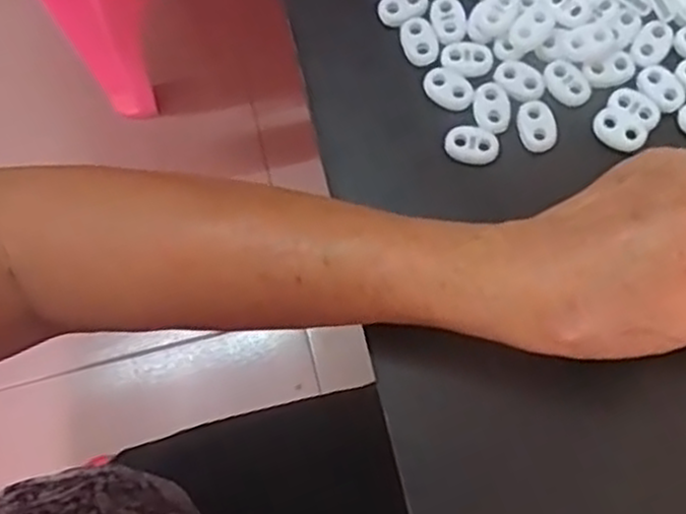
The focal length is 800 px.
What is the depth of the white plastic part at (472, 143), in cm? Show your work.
Opposite edges: (444, 145), (500, 145)
Real size ≈ 2.4 cm
Size in pixels = 500 - 444 = 56 px
Distance = focal length * real size / size in pixels = 800 * 2.4 / 56 = 34.3 cm
